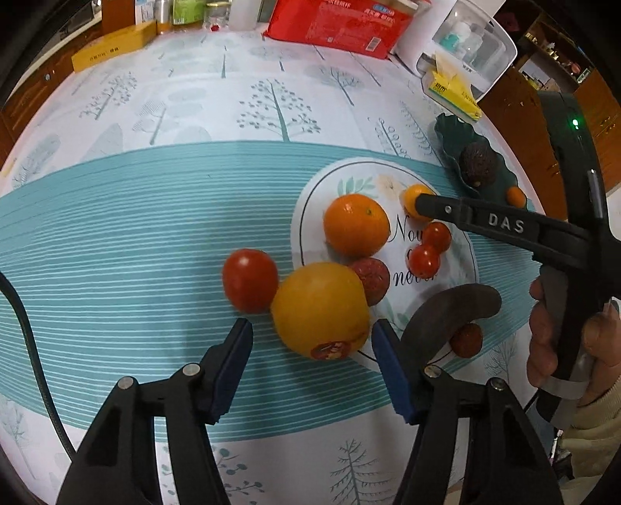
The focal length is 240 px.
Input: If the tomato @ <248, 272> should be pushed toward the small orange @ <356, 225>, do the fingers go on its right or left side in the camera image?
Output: left
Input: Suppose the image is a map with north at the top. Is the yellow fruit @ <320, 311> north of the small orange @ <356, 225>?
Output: no
